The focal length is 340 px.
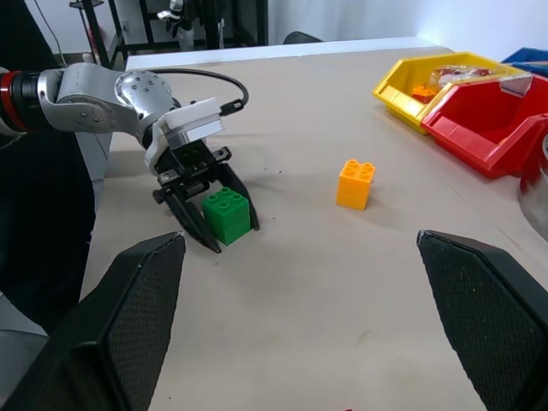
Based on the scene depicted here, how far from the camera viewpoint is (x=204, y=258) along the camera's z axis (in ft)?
0.988

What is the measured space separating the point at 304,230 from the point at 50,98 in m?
0.265

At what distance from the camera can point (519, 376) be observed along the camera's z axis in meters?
0.062

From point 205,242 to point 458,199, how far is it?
27.9 cm

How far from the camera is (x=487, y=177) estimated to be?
0.411 m

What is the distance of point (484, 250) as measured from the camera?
7.7cm

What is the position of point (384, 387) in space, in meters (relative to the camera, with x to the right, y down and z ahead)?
(0.074, 0.118, 0.217)

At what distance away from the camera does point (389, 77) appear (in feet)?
1.796

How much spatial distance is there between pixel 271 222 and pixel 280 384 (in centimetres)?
15.7

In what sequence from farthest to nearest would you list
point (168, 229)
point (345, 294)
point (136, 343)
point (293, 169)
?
point (293, 169) > point (168, 229) > point (345, 294) > point (136, 343)

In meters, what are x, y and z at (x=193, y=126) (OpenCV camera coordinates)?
(-0.064, -0.065, 0.281)

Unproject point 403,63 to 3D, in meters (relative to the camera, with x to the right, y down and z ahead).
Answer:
(0.216, -0.228, 0.547)

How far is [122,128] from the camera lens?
13.33 inches

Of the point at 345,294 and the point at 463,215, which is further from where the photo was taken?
the point at 463,215

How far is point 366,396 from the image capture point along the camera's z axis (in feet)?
0.697

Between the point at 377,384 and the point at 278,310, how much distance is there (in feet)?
0.274

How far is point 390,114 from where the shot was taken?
1.787ft

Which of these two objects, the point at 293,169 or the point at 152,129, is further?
the point at 293,169

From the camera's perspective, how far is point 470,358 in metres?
0.077

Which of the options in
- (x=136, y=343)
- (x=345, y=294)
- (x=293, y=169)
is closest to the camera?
(x=136, y=343)

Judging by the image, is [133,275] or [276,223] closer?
[133,275]

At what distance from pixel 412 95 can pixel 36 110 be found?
20.61 inches

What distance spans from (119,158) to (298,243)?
10.37 inches
